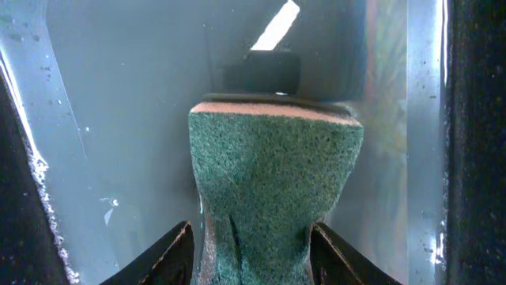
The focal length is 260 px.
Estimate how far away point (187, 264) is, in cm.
9.0
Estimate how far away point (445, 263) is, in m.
0.11
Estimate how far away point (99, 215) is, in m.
0.11
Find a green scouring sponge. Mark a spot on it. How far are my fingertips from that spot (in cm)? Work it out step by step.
Where the fingertips would meet: pixel (250, 235), depth ≈ 9.5 cm
Green scouring sponge: pixel (272, 182), depth ≈ 8.1 cm
Forward = object depth − fingertip depth = 8.1 − 9.5 = -1.4 cm
Right of the fingertips ≈ 0.7 cm
Down from the fingertips ≈ -2.2 cm
Distance = √(forward² + right² + down²) = √((-1.4)² + 0.7² + (-2.2)²) = 2.7 cm
